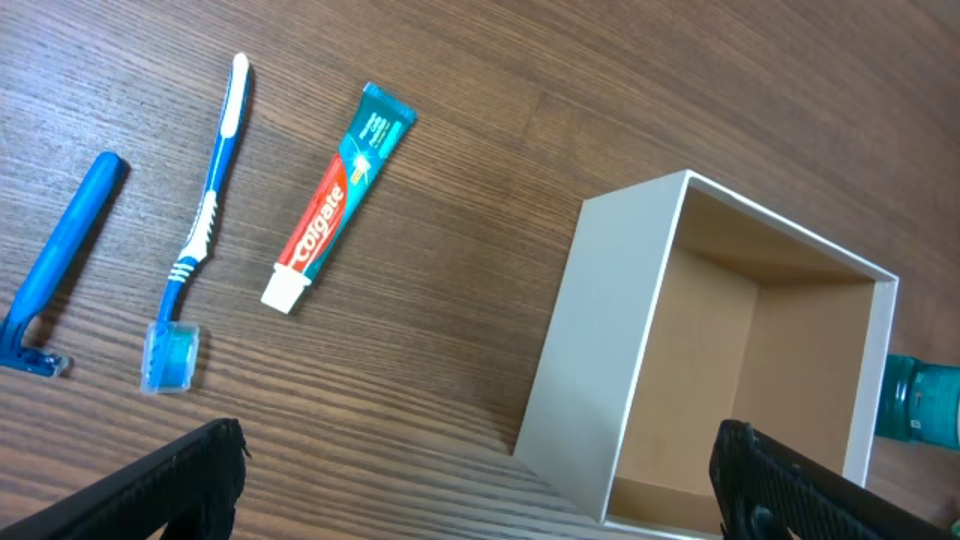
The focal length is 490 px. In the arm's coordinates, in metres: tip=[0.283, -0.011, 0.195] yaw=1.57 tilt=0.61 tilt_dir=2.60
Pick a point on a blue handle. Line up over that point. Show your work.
Blue handle: pixel (35, 293)
Going straight down, the gripper lands at: (359, 346)
Gap right in the image ≈ -0.152 m
Gap up in the image ≈ 0.029 m
Image right, in the arm's axes = (cos(yaw), sin(yaw)) = (cos(1.57), sin(1.57)) = (0.001, 1.000)
Image up, in the arm's axes = (-sin(yaw), cos(yaw)) = (-1.000, 0.001)
Move = gap right × image right + gap up × image up = -0.152 × (0.001, 1.000) + 0.029 × (-1.000, 0.001) = (-0.029, -0.152) m
Goal = tip + move = (0.283, -0.011) + (-0.029, -0.152) = (0.254, -0.163) m
Distance to move = √((-0.029)² + (-0.152)²) = 0.155 m
Lined up before the move (within 0.02 m)? 0.155 ≥ 0.02, so no
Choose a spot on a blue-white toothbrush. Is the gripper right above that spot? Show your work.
Blue-white toothbrush: pixel (171, 344)
Going straight down, the gripper lands at: (359, 346)
Gap right in the image ≈ -0.095 m
Gap up in the image ≈ 0.004 m
Image right, in the arm's axes = (cos(yaw), sin(yaw)) = (cos(1.57), sin(1.57)) = (0.001, 1.000)
Image up, in the arm's axes = (-sin(yaw), cos(yaw)) = (-1.000, 0.001)
Move = gap right × image right + gap up × image up = -0.095 × (0.001, 1.000) + 0.004 × (-1.000, 0.001) = (-0.004, -0.095) m
Goal = tip + move = (0.283, -0.011) + (-0.004, -0.095) = (0.279, -0.106) m
Distance to move = √((-0.004)² + (-0.095)²) = 0.095 m
Lined up (within 0.02 m)? 0.095 ≥ 0.02, so no
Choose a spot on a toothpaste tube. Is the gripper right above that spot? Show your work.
Toothpaste tube: pixel (384, 117)
Going straight down, the gripper lands at: (359, 346)
Gap right in the image ≈ 0.010 m
Gap up in the image ≈ 0.138 m
Image right, in the arm's axes = (cos(yaw), sin(yaw)) = (cos(1.57), sin(1.57)) = (0.001, 1.000)
Image up, in the arm's axes = (-sin(yaw), cos(yaw)) = (-1.000, 0.001)
Move = gap right × image right + gap up × image up = 0.010 × (0.001, 1.000) + 0.138 × (-1.000, 0.001) = (-0.138, 0.010) m
Goal = tip + move = (0.283, -0.011) + (-0.138, 0.010) = (0.145, -0.001) m
Distance to move = √((-0.138)² + 0.010²) = 0.138 m
Lined up (within 0.02 m)? 0.138 ≥ 0.02, so no
